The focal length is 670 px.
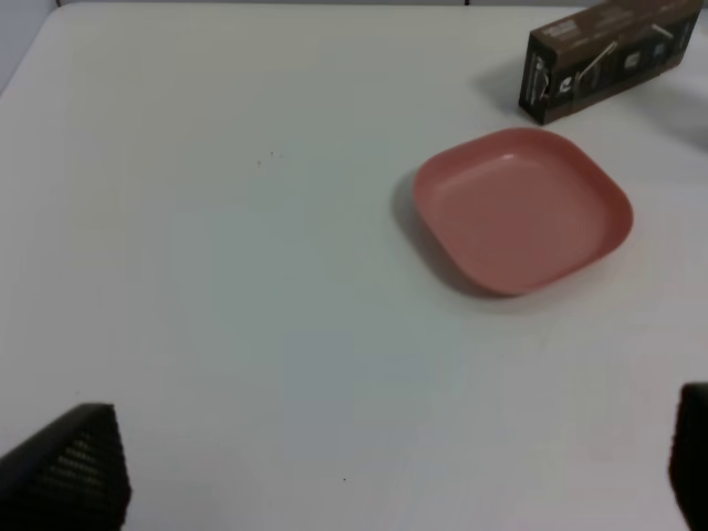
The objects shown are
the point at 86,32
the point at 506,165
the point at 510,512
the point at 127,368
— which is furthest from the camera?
the point at 86,32

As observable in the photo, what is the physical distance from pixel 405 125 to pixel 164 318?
24.8cm

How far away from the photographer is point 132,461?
14.39 inches

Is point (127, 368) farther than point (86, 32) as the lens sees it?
No

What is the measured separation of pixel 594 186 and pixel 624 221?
0.04 metres

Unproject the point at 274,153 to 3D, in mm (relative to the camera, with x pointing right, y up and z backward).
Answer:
(-61, 84, -526)

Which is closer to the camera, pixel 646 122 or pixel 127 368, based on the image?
pixel 127 368

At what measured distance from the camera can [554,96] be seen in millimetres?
522

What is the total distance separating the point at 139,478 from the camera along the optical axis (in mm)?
360

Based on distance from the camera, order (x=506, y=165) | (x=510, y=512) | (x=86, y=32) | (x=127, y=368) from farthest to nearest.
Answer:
(x=86, y=32) → (x=506, y=165) → (x=127, y=368) → (x=510, y=512)

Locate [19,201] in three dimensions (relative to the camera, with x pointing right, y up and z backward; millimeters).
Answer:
(-243, 43, -497)

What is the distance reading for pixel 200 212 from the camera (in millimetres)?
486

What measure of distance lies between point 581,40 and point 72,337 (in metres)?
0.41

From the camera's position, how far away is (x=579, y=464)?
14.19 inches

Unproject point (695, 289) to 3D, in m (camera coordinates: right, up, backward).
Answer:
(0.219, -0.018, -0.434)

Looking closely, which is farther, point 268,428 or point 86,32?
point 86,32

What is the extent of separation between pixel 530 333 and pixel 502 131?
0.17 m

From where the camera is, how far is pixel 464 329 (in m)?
0.42

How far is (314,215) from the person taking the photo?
48.3 cm

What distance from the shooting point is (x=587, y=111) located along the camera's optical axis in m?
0.55

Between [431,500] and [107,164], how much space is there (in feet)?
1.14

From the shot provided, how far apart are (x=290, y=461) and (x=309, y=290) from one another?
116mm

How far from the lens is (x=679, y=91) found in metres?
0.57
